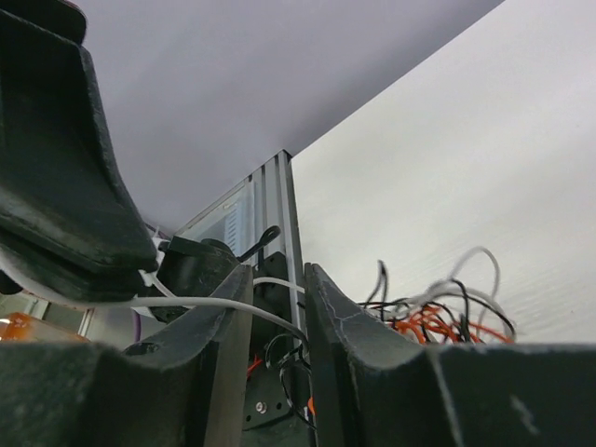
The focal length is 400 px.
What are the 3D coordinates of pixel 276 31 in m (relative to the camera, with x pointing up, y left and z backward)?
(0.253, 0.029, -0.528)

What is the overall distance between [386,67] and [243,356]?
554 millimetres

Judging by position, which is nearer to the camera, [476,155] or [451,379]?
[451,379]

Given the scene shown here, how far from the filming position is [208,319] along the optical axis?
0.090 metres

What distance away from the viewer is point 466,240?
350 mm

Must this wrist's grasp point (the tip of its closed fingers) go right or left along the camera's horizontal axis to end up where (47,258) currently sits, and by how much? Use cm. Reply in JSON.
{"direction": "left", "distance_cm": 3.8}

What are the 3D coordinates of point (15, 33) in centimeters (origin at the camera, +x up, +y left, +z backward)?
(5.0, 7.5, -10.2)

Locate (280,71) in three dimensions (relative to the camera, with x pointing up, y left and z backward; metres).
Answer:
(0.215, 0.025, -0.567)

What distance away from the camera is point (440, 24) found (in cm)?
53.8

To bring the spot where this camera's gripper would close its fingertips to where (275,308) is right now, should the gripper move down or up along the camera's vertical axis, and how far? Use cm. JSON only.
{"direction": "down", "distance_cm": 7.6}

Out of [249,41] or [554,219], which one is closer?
[554,219]

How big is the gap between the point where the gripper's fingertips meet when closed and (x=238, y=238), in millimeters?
456

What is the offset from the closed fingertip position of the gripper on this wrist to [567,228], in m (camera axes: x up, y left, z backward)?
(0.014, -0.205, -0.152)

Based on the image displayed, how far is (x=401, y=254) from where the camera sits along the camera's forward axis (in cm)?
38.9

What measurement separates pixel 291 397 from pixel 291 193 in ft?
0.952

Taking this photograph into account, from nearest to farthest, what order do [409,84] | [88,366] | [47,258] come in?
[88,366] → [47,258] → [409,84]

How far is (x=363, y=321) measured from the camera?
9.0cm

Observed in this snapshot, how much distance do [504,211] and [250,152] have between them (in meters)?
0.419

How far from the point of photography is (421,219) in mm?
395

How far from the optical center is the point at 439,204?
0.390 meters

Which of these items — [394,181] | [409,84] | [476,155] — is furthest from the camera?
[409,84]

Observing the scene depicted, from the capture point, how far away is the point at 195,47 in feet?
1.748

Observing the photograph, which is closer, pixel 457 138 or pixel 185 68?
pixel 457 138

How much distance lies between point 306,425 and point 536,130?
32.8 centimetres

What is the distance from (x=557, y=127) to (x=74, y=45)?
14.64 inches

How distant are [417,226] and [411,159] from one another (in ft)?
0.299

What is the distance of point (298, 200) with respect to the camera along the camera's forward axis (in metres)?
0.551
